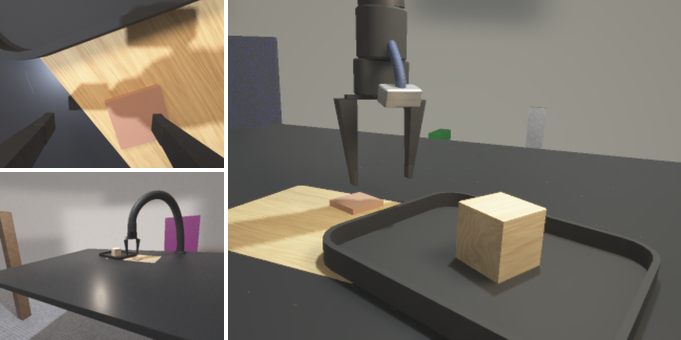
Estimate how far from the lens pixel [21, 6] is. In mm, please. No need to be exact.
136 millimetres

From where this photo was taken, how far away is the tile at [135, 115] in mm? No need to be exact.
155 millimetres

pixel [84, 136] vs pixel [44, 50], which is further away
Pixel [84, 136]

